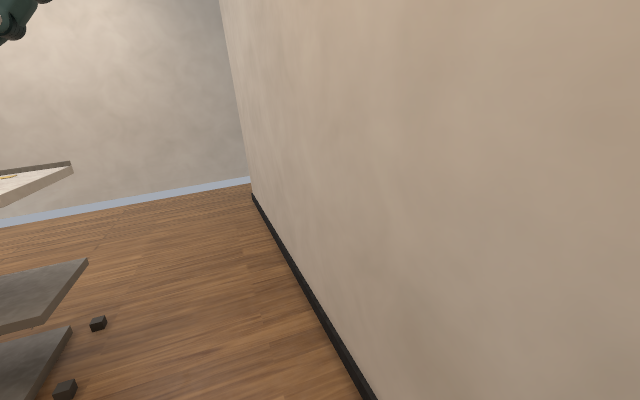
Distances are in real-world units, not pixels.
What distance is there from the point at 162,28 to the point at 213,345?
430.3 centimetres

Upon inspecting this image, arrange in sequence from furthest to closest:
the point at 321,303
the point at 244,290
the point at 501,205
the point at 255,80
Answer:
the point at 255,80, the point at 244,290, the point at 321,303, the point at 501,205

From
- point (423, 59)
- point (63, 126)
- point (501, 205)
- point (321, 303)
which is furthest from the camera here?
point (63, 126)

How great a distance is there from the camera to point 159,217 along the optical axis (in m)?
3.529

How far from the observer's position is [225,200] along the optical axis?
389.5 centimetres

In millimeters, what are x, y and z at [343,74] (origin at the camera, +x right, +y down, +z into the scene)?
(60, -320, 832)

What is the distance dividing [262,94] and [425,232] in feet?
5.257

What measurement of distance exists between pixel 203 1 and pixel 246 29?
2992mm

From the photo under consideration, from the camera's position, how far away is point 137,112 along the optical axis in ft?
14.463

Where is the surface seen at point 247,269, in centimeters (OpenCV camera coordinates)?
(-48.7, 46.7, 219.0)

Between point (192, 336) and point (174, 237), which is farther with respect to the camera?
point (174, 237)

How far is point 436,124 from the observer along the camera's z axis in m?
0.534

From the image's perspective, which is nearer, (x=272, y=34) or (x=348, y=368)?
(x=348, y=368)

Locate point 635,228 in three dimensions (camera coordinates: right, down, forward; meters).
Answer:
(0.292, 0.026, 0.302)

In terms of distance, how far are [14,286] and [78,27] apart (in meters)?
3.910

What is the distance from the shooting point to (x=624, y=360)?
1.094ft

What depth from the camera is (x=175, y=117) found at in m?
4.573

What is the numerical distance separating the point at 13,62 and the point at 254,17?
3.970m

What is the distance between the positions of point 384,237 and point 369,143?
0.230 meters

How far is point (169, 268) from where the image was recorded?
233.1cm

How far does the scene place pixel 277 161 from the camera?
1.927 meters

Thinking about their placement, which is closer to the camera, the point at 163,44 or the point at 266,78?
the point at 266,78

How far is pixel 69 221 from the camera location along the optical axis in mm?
3760
